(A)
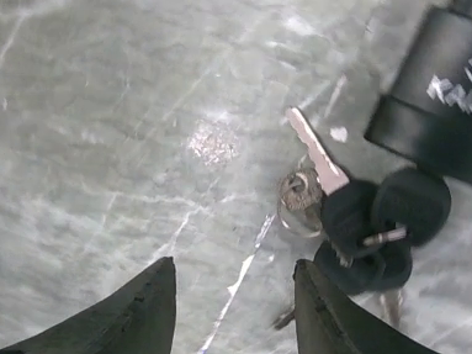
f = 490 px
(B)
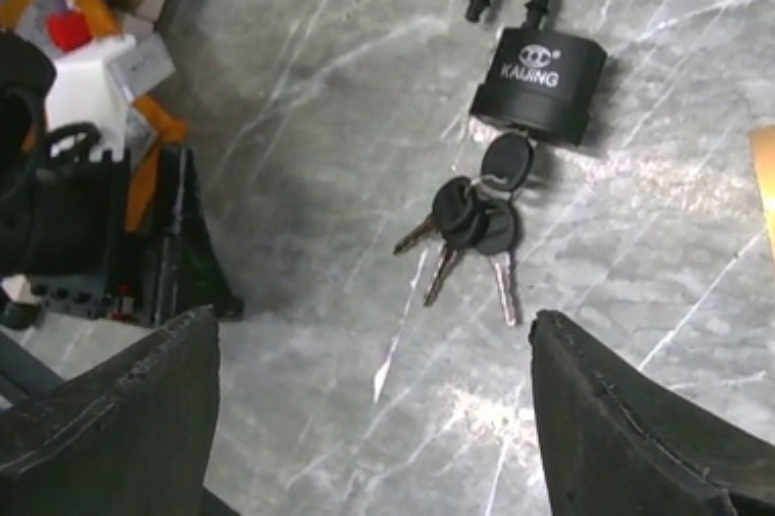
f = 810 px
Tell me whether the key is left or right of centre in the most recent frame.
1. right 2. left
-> 1
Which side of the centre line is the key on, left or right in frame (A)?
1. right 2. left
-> 1
